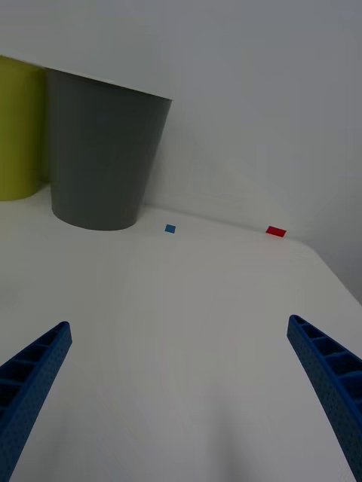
Query: I'd like to know the width of the matching dark gray bin located at <102, 153>. Reply in plain English.
Result: Looks like 16.2 cm.
Query: Before I go further, how long is the matching dark gray bin located at <102, 153>? Reply in plain English.
Result: It's 22.6 cm long.
